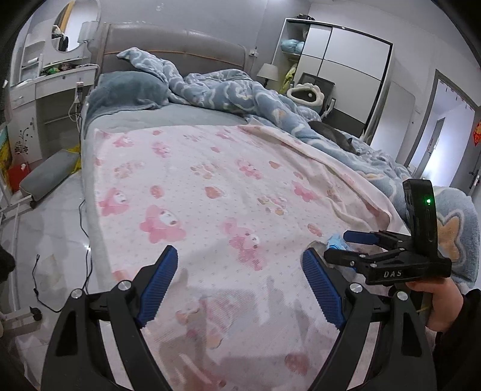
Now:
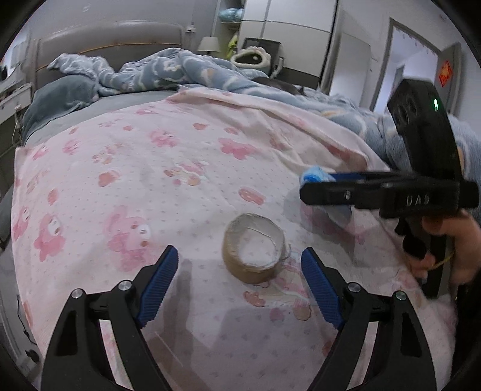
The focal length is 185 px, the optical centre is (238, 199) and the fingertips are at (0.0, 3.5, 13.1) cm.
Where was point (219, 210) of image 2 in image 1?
[298, 235]
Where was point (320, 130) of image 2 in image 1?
[363, 191]
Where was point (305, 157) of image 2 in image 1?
[350, 208]
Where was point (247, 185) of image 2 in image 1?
[312, 222]
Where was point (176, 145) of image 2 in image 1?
[261, 179]
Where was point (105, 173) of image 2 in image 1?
[209, 187]
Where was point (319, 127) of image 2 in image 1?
[362, 188]
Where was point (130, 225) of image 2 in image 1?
[244, 233]
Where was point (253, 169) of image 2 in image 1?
[315, 211]
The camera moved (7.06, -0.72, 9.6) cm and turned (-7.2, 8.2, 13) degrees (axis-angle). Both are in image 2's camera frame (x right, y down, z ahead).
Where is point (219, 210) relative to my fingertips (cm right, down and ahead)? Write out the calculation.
Match in image 1: (298, 235)
Lens distortion: too large to triangulate
Estimated depth ≈ 16.9 cm
Right of the camera = (x - centre x) × depth / focal length = (219 - 238) × 16.9 / 185 = -1.7 cm
Down from the camera = (y - centre y) × depth / focal length = (210 - 199) × 16.9 / 185 = 1.0 cm
From the fingertips = (right, down, depth) - fingertips = (-1.7, 1.0, 16.9) - (0.0, 3.5, 13.1) = (-1.7, -2.5, 3.8) cm
Between the fingers? no
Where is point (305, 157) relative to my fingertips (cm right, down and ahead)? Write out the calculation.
Match in image 1: (350, 208)
Lens distortion: too large to triangulate
Estimated depth ≈ 25.7 cm
Right of the camera ≈ 9.9 cm
Down from the camera ≈ -6.3 cm
From the fingertips = (right, down, depth) - fingertips = (9.9, -6.3, 25.7) - (0.0, 3.5, 13.1) = (9.9, -9.8, 12.6) cm
Between the fingers? no
